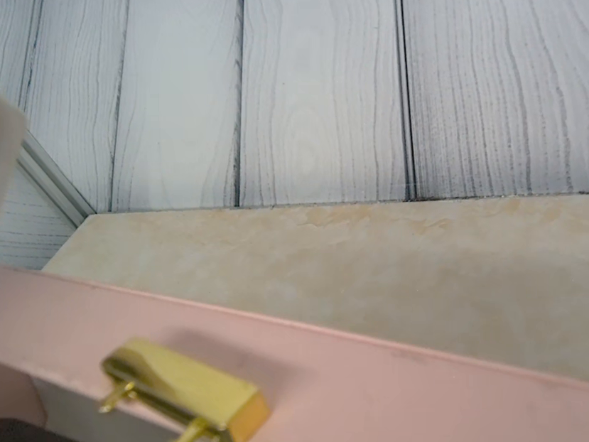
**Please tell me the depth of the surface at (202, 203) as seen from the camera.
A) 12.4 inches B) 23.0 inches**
B

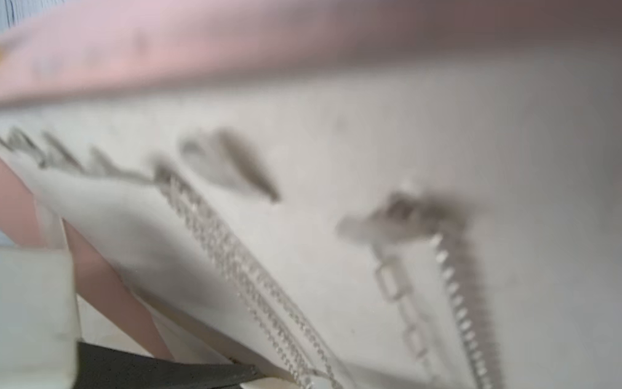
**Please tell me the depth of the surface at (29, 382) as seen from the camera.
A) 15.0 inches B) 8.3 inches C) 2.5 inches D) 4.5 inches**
C

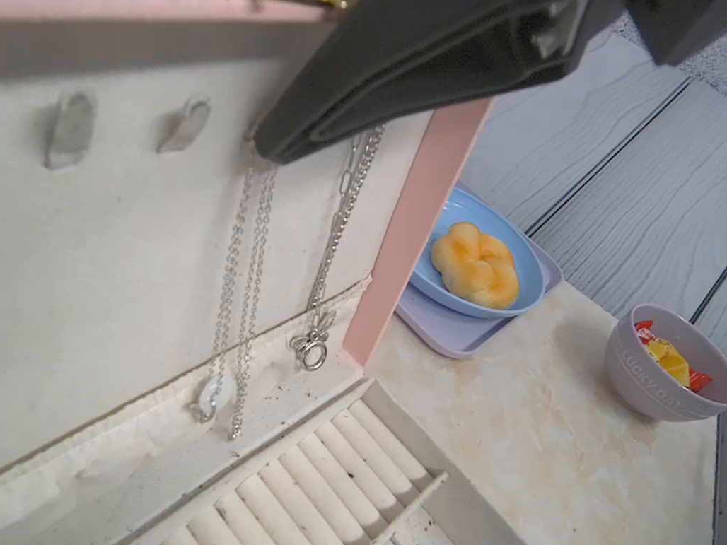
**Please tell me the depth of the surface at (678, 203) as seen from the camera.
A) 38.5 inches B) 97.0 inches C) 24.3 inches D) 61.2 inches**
C

